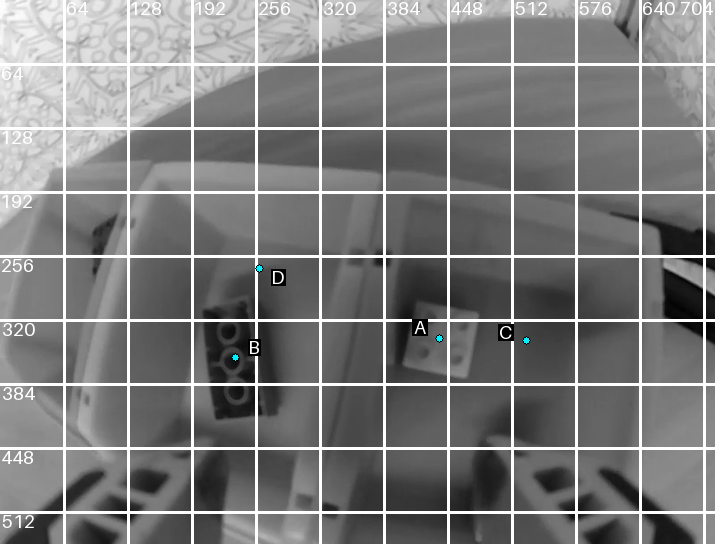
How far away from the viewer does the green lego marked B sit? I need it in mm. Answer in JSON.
{"result_mm": 188}
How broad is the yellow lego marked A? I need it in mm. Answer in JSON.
{"result_mm": 32}
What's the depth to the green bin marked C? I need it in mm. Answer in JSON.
{"result_mm": 182}
